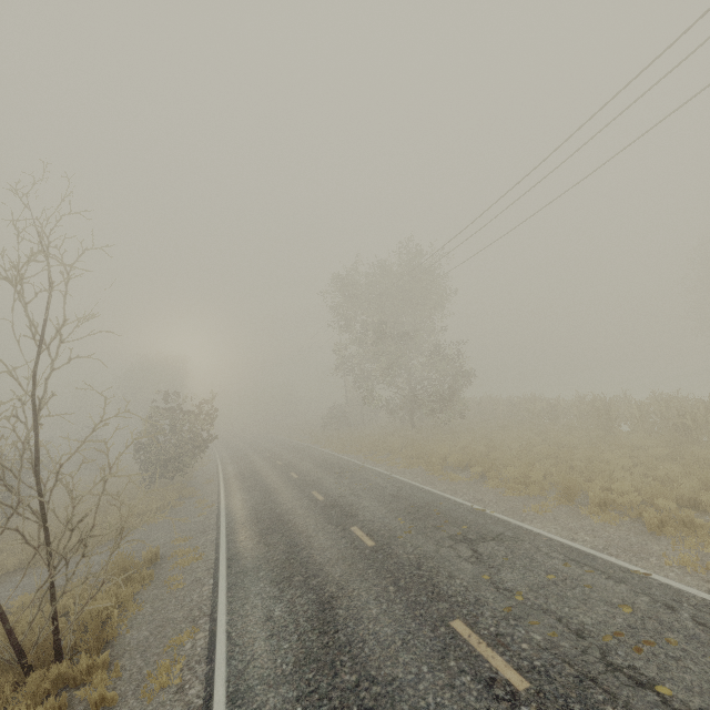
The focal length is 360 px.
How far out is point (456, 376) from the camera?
2552 cm

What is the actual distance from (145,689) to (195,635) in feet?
4.00

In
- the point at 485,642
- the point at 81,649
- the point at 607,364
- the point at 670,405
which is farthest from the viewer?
the point at 607,364

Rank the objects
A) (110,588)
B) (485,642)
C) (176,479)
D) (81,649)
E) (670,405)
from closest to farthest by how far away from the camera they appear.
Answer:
1. (485,642)
2. (81,649)
3. (110,588)
4. (670,405)
5. (176,479)

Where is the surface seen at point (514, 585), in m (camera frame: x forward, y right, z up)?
(6.49, 2.91, -4.21)

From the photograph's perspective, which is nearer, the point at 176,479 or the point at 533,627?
the point at 533,627

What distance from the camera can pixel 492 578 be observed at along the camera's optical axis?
22.3ft

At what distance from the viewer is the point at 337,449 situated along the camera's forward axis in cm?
2558

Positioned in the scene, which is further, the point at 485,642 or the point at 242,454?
the point at 242,454

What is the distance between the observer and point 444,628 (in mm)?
5664

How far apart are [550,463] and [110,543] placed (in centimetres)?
1772

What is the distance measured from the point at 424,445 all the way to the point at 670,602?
1601cm

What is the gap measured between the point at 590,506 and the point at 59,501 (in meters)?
29.9

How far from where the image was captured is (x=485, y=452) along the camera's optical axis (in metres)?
16.7

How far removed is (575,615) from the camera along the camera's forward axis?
18.1ft

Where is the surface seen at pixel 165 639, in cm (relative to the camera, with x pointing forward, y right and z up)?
(708, -377, -568)

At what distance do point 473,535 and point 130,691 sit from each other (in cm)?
732

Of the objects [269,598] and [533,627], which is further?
[269,598]

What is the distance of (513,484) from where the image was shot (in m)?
11.9

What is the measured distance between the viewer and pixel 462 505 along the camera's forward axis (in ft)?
36.2

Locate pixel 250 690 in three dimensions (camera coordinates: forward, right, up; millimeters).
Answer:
(5215, -1540, -4930)

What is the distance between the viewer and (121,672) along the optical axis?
246 inches
